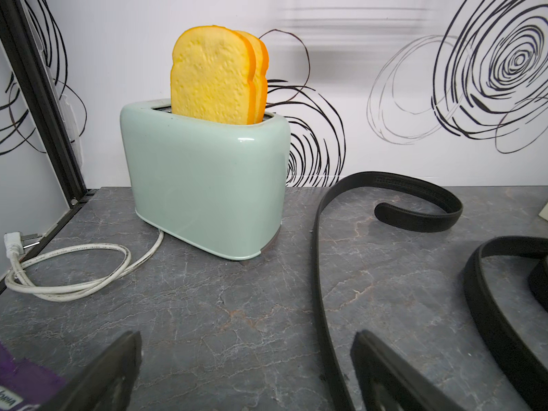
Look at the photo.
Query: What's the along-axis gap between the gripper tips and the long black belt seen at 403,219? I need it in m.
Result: approx. 0.262 m
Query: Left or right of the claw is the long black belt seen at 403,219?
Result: right
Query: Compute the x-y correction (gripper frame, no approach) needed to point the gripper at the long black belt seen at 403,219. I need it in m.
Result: right 0.257 m / down 0.095 m
